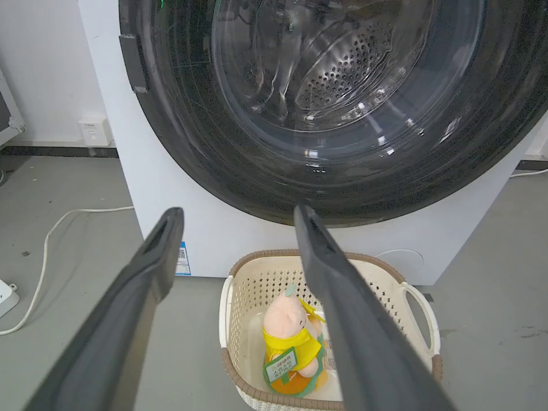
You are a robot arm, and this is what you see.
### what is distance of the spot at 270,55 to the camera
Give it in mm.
~367 millimetres

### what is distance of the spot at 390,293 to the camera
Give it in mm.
~505 millimetres

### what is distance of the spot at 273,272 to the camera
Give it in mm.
~526 millimetres

